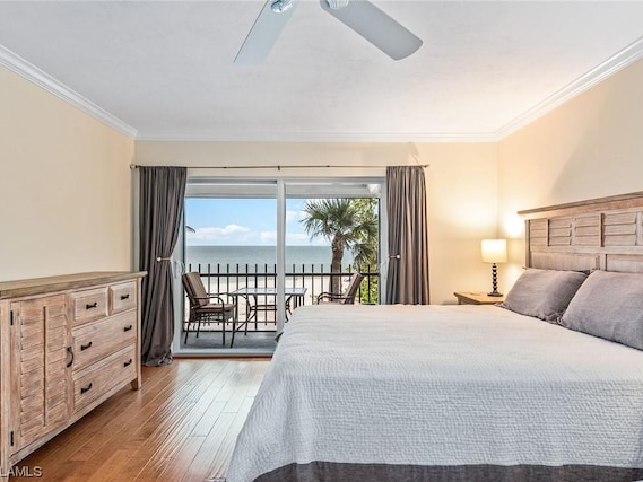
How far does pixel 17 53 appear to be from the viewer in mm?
2820

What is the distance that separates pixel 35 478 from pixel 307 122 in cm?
347

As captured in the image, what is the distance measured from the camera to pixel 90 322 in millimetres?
2991

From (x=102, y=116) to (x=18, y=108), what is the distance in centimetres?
108

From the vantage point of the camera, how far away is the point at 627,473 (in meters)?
1.77

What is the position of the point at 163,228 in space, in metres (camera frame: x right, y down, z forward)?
(-1.71, -0.13, 4.66)

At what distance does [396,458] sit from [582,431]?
2.62ft

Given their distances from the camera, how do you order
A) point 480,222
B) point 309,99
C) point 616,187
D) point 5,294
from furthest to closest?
point 480,222 > point 309,99 > point 616,187 > point 5,294

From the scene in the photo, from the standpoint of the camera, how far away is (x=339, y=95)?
3537mm

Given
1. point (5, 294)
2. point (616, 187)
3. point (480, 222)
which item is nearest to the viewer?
point (5, 294)

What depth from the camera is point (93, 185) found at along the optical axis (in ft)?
12.9

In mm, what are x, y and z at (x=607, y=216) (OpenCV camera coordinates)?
(1972, -172, 2917)

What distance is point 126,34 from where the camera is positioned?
255 centimetres

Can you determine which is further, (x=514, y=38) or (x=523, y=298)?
(x=523, y=298)

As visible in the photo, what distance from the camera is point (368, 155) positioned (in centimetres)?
473

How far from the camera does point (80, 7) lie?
2266mm

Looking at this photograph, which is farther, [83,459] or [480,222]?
[480,222]

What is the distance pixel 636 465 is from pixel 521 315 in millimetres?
1432

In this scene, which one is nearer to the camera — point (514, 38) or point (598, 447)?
point (598, 447)

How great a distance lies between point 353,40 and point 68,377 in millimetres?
2745

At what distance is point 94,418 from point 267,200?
2.74 metres

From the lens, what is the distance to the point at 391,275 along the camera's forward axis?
4612 millimetres

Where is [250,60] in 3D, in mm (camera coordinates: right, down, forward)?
(-380, -967, 2294)
